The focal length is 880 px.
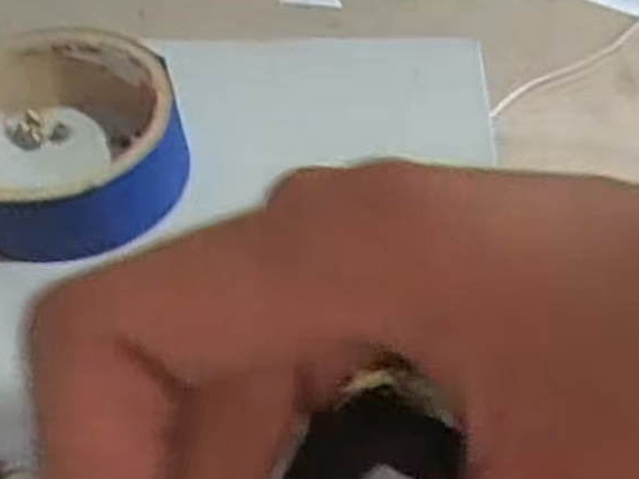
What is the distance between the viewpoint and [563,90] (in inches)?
58.42

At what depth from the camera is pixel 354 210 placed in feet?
0.37

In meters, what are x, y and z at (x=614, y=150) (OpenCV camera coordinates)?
(0.492, -0.149, 1.432)

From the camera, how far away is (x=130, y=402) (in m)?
0.11

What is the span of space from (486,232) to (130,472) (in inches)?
2.08

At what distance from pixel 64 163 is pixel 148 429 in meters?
0.27

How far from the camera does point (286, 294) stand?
109 mm

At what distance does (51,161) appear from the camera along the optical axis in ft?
1.17

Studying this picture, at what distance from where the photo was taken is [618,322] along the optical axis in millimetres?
124

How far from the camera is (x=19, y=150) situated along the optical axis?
0.36 m

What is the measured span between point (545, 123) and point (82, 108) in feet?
3.85

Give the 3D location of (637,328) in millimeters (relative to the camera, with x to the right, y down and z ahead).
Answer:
(47, 13, 126)

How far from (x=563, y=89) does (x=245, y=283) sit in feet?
4.82

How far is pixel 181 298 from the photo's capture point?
10.6 cm

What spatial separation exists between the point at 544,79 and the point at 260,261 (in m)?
1.47

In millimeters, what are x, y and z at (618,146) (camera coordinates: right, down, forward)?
(504, -157, 1449)

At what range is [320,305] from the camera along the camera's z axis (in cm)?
10.9

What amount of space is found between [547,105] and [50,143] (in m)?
1.21

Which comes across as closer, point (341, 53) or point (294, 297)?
point (294, 297)
